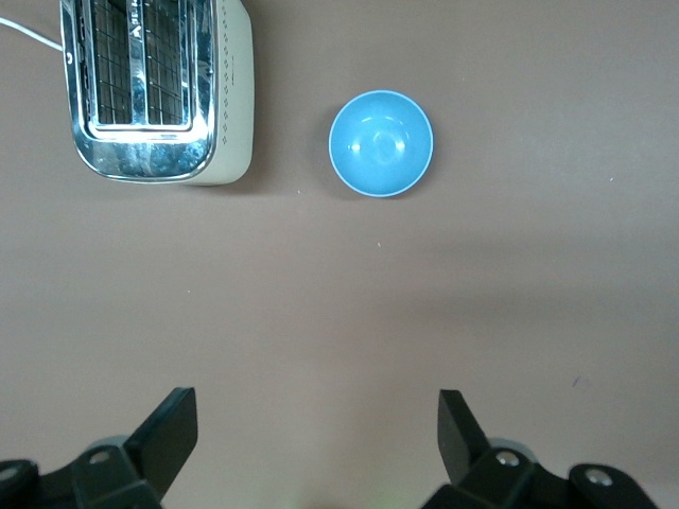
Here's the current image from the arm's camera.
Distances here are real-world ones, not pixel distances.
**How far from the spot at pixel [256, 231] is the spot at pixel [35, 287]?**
36.2 cm

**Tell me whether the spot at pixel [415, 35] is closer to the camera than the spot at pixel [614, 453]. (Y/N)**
Y

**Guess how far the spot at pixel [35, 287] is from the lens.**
63.5 cm

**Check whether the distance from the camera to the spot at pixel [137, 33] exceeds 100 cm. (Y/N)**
N

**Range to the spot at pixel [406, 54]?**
56.7 cm

